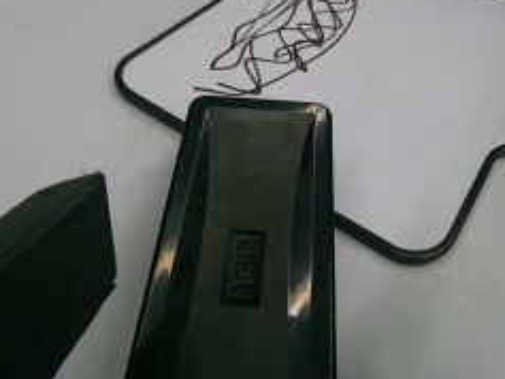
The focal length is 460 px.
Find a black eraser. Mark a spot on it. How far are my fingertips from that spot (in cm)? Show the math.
Where the fingertips would meet: pixel (338, 186), depth ≈ 11.2 cm
Black eraser: pixel (243, 256), depth ≈ 12.3 cm
Ahead = object depth − fingertip depth = 12.3 − 11.2 = 1.1 cm
Right of the fingertips ≈ -2.4 cm
Down from the fingertips ≈ 1.9 cm
Distance = √(ahead² + right² + down²) = √(1.1² + (-2.4)² + 1.9²) = 3.3 cm
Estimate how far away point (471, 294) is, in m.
0.153
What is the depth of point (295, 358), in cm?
10.7
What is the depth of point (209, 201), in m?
0.133
